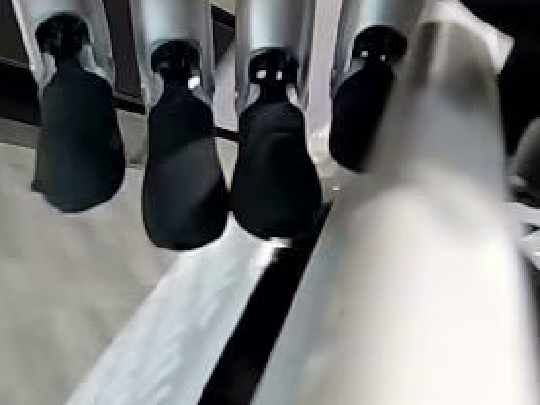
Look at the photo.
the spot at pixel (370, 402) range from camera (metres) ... 0.070
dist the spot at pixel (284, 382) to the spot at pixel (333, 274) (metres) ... 0.016
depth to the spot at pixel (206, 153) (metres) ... 0.116
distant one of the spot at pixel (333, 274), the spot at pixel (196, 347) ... spot at pixel (196, 347)
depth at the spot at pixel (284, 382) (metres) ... 0.079
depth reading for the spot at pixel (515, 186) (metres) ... 0.105
